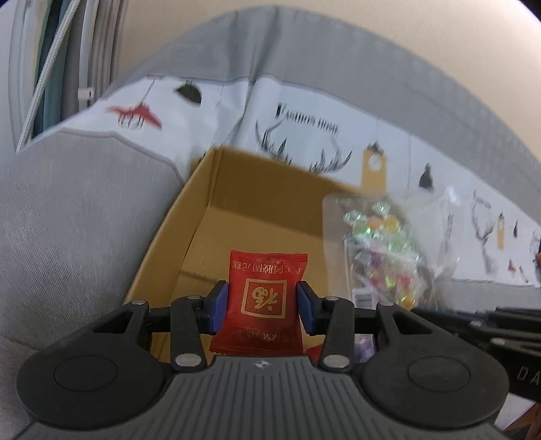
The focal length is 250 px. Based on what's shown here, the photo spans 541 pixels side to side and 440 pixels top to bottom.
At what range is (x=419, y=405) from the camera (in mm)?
35

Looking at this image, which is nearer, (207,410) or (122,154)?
(207,410)

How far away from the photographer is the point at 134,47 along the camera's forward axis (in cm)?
60.8

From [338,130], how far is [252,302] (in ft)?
1.370

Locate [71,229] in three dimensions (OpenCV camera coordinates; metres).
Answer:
(-0.133, 0.002, 0.135)

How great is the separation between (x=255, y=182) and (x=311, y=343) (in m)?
0.220

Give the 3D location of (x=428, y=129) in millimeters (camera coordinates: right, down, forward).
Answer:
(412, -245, 507)

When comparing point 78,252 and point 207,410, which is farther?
point 78,252

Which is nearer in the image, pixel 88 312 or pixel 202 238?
pixel 88 312

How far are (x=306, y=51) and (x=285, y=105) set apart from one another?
0.161 m

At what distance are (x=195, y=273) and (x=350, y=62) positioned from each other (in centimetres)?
54.2

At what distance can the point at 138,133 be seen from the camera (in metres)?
0.240

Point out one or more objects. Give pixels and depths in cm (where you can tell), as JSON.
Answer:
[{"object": "red packet", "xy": [263, 298], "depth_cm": 14.7}, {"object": "cardboard box", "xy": [203, 216]}, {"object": "white printed cover", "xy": [304, 111], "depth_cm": 44.4}]

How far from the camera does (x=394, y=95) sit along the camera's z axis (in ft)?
1.591

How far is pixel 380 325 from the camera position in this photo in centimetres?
8.2

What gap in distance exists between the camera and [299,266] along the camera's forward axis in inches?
6.21

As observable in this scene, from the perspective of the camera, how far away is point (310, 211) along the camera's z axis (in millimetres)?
370

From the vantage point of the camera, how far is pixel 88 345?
5.5 cm
